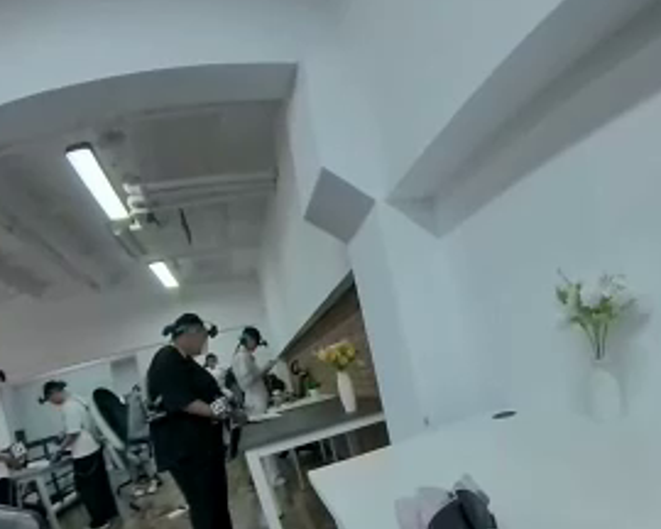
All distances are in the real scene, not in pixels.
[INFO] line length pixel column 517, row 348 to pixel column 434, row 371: 11.9 inches.
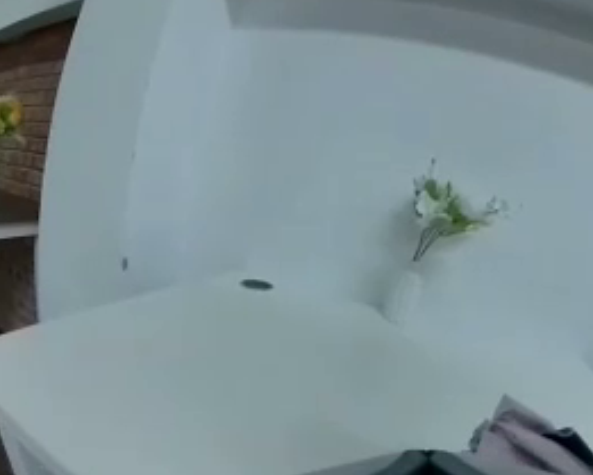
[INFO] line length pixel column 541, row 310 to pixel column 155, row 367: 26.0 inches.
